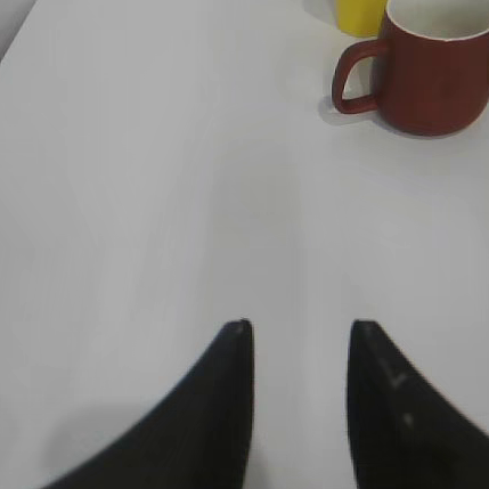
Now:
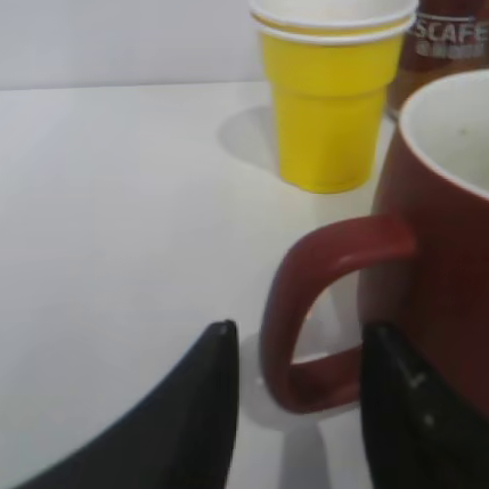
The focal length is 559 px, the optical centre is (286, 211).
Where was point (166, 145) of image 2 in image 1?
[275, 9]
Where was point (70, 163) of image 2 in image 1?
[225, 19]
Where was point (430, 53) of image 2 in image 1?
out of view
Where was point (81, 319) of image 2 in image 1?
[252, 89]
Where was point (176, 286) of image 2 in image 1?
[290, 78]
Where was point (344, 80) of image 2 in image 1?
out of view
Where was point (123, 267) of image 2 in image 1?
[265, 70]
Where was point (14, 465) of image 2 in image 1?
[241, 132]
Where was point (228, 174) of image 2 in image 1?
[310, 26]
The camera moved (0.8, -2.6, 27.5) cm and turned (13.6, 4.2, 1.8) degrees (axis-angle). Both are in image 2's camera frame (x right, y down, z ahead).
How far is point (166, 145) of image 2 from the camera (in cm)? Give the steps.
Same point in image 1: (275, 9)
Lens distortion: small
Without the rotation = (275, 9) rotated by (-13.6, -4.2, -1.8) degrees = (231, 150)
Shift in x = 231 - 166 = 65 px
Pixels from centre = 231 - 286 = -55 px
Depth = (focal length · move right - pixels from centre · move ahead) / shift = (559 · 0.8 - (-55) · 27.5) / 65 = (447.2 - (-1512.5)) / 65 = 1959.7 / 65 = 30.1 cm
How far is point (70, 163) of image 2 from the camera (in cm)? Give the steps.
Same point in image 1: (225, 19)
Lens distortion: small
Without the rotation = (225, 19) rotated by (-13.6, -4.2, -1.8) degrees = (183, 160)
Shift in x = 183 - 70 = 113 px
Pixels from centre = 183 - 286 = -103 px
Depth = (focal length · move right - pixels from centre · move ahead) / shift = (559 · 0.8 - (-103) · 27.5) / 113 = (447.2 - (-2832.5)) / 113 = 3279.7 / 113 = 29.0 cm
